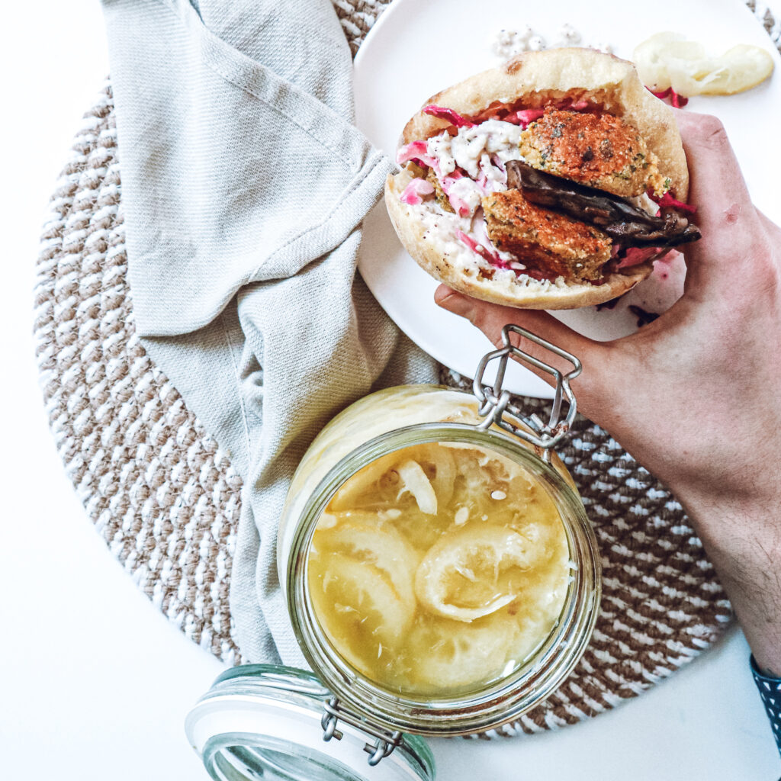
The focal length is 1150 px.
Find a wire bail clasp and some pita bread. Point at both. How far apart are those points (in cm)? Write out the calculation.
Wire bail clasp: at (502, 396), depth ≈ 38.2 cm
Pita bread: at (532, 93), depth ≈ 40.9 cm
Offset across the image ≈ 10.9 cm
Depth offset = 40.9 − 38.2 = 2.7 cm
Distance = √(offset across the image² + depth offset²) = √(10.9² + 2.7²) = 11.2 cm
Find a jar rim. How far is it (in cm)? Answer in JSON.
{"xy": [496, 692], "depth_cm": 41.6}
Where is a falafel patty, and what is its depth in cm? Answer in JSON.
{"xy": [592, 152], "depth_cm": 39.5}
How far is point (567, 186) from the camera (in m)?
0.40
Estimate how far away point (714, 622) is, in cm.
49.6
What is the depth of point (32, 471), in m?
0.52
